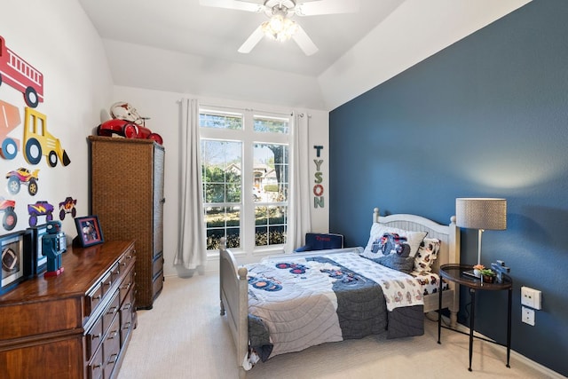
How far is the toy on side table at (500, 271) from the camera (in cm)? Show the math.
Edges: (495, 260), (504, 280)
Actual size ≈ 16.8 cm
Size in the image = √((504 − 495)² + (280 − 260)²) = 22 px
Focal length ≈ 250 px
Distance = focal length × actual size ÷ size in the image = 250 × 16.8 ÷ 22 = 190.9 cm
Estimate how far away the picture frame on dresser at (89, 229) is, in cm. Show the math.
Edges: (86, 216), (91, 246)
Actual size ≈ 26.5 cm
Size in the image = √((91 − 86)² + (246 − 216)²) = 30 px
Distance = focal length × actual size ÷ size in the image = 250 × 26.5 ÷ 30 = 220.8 cm
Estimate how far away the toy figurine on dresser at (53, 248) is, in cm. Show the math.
Edges: (53, 220), (53, 275)
Actual size ≈ 31.3 cm
Size in the image = 275 − 220 = 55 px
Distance = focal length × actual size ÷ size in the image = 250 × 31.3 ÷ 55 = 142.3 cm
